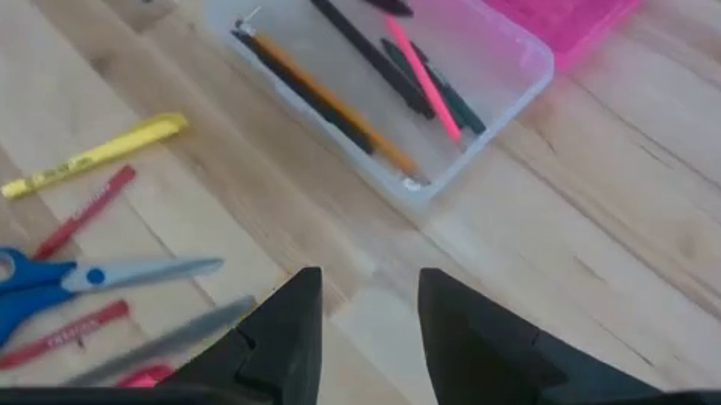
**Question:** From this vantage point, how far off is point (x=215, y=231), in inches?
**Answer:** Maybe 12 in.

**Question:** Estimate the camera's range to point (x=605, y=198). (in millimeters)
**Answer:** 318 mm or so.

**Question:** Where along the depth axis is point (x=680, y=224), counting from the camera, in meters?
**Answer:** It's 0.31 m away.

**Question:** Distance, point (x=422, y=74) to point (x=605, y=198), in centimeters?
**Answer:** Around 14 cm, point to point.

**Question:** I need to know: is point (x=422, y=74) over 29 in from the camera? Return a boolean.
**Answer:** False

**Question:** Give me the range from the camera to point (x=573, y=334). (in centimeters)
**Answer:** 29 cm from the camera.

